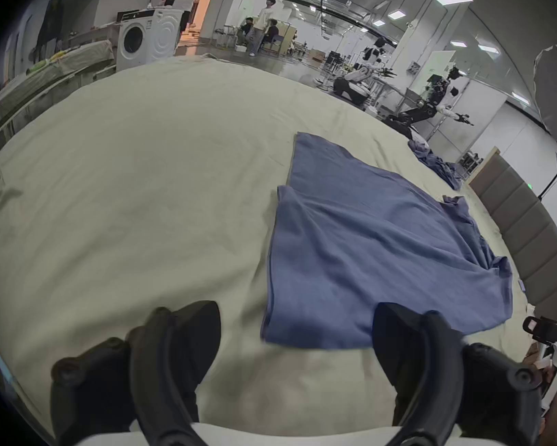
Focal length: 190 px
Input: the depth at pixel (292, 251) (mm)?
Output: around 181 mm
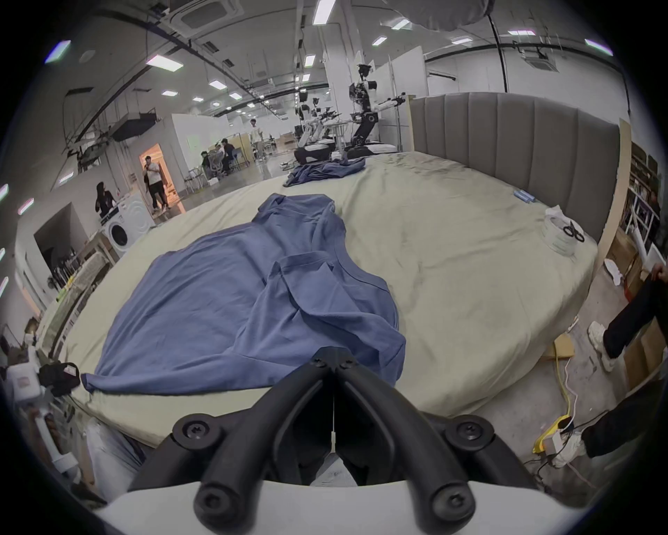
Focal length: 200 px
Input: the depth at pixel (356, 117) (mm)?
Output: around 2160 mm
